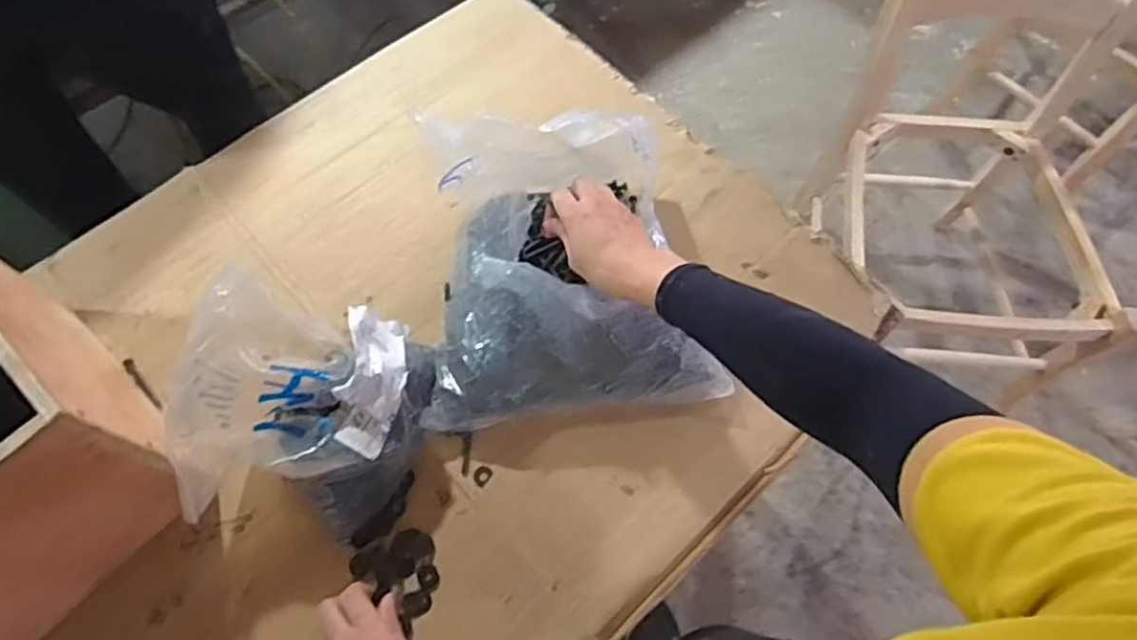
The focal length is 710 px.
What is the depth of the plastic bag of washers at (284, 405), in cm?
61.8
